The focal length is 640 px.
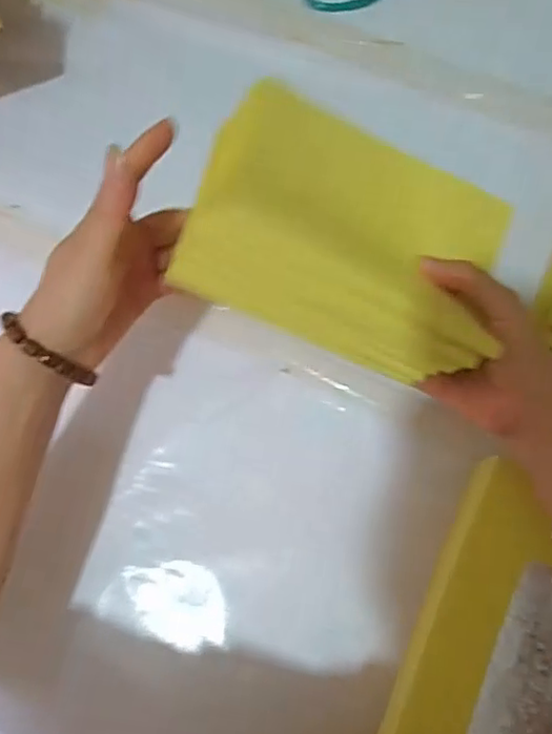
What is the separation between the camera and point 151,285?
1.247ft

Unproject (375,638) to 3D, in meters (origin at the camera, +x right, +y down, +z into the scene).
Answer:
(0.067, 0.183, 0.434)

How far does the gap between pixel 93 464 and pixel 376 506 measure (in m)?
0.205

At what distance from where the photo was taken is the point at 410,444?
45.6 cm

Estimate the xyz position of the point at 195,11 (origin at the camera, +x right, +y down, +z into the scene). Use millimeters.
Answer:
(-72, -318, 566)

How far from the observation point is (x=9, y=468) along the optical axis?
0.327 meters

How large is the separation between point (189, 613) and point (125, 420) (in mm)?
142

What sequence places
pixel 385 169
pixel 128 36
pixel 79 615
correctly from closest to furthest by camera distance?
pixel 385 169
pixel 79 615
pixel 128 36

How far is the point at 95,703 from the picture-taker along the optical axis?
41.8 cm

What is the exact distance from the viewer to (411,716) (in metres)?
0.360

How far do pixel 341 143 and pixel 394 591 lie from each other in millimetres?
297

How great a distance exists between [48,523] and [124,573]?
0.206 ft

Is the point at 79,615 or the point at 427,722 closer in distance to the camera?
the point at 427,722

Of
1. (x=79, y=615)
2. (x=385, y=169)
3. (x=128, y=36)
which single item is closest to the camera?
(x=385, y=169)

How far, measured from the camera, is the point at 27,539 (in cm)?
44.4

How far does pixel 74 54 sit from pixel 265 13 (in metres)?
0.172

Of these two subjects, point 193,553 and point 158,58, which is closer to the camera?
point 193,553

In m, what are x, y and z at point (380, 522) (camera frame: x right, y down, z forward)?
(0.074, 0.110, 0.456)

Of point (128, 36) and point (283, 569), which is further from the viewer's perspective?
point (128, 36)

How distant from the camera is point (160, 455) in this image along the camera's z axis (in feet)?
1.542

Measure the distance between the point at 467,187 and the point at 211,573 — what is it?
30.9 cm

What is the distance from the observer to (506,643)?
0.368 m

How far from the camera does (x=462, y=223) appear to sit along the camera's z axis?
360 mm
